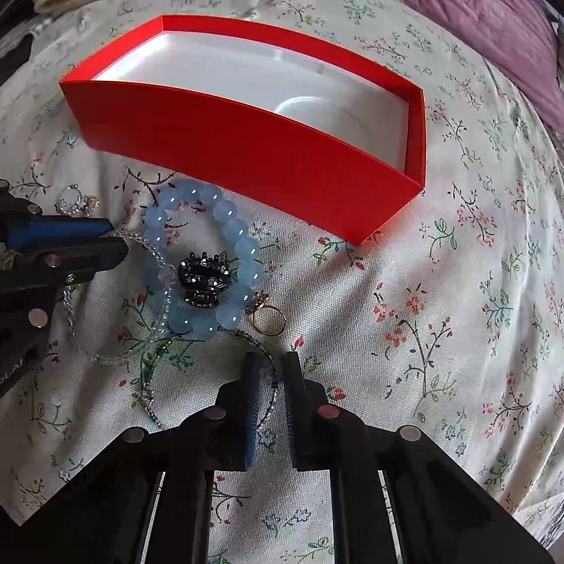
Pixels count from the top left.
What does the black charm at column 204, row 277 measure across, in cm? 2.4
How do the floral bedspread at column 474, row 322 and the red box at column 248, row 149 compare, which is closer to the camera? red box
